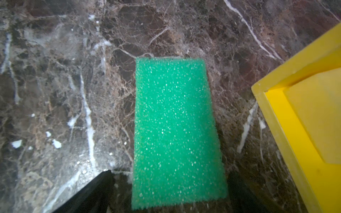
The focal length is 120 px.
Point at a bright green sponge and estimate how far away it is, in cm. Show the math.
Position in the image: (175, 120)
Opposite edges: (134, 133), (218, 134)
Apparent size = √((218 − 134)² + (134 − 133)²) = 84 px
Real size ≈ 8.1 cm
Depth = focal length × real size ÷ apparent size = 120 × 8.1 ÷ 84 = 11.6 cm
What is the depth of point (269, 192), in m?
0.11
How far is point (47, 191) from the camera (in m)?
0.09
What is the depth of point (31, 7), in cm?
14.4
